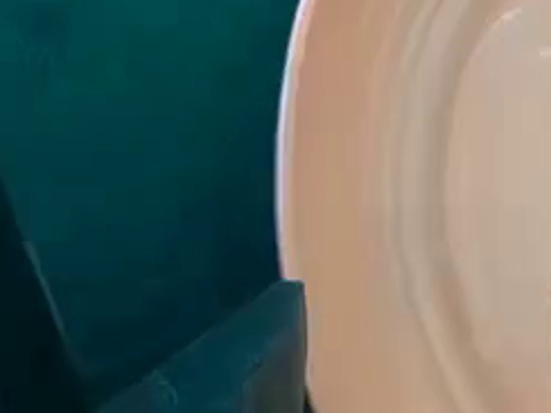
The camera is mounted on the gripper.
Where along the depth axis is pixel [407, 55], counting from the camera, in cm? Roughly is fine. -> 17 centimetres
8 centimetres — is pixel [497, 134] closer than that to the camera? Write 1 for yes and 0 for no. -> 0
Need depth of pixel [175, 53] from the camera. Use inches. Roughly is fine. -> 7 inches
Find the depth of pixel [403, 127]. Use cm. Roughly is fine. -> 17 centimetres
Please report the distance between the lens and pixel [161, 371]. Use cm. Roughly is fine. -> 8 centimetres
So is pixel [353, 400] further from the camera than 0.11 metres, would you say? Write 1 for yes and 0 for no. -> 1
